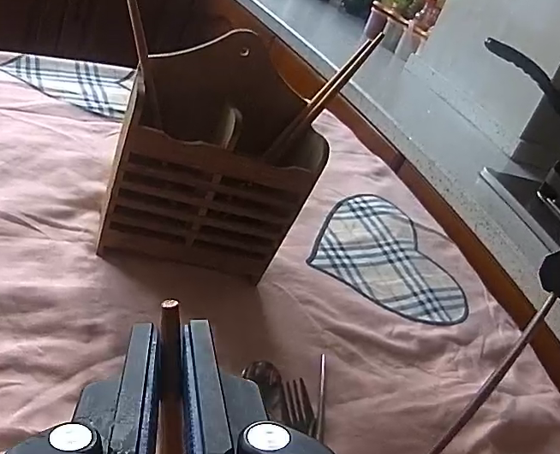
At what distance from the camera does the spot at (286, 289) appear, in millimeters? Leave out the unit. 466
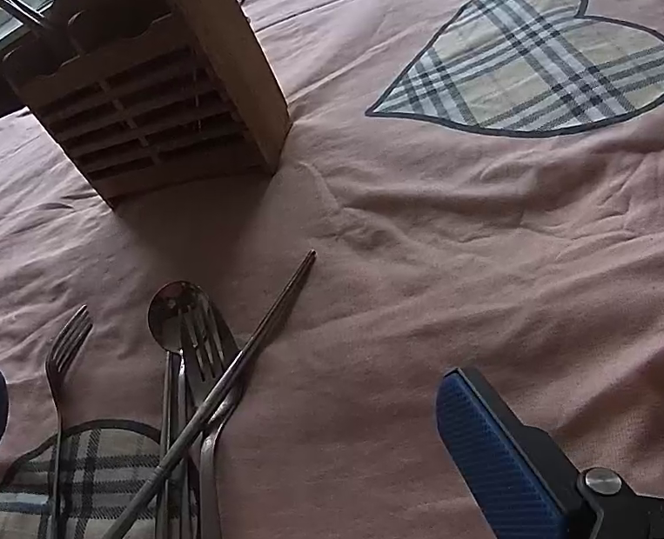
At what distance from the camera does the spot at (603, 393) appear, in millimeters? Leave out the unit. 156
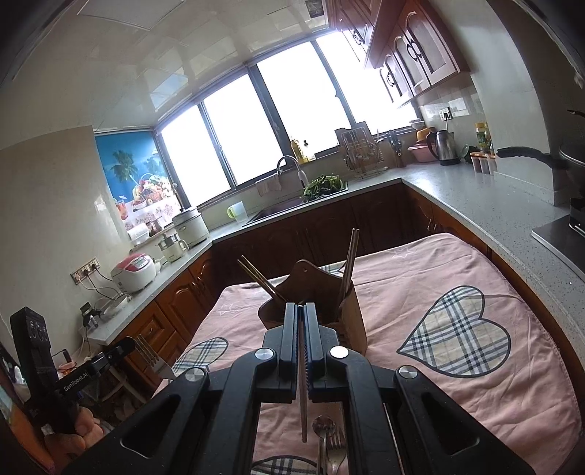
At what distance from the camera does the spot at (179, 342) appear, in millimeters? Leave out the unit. 1132
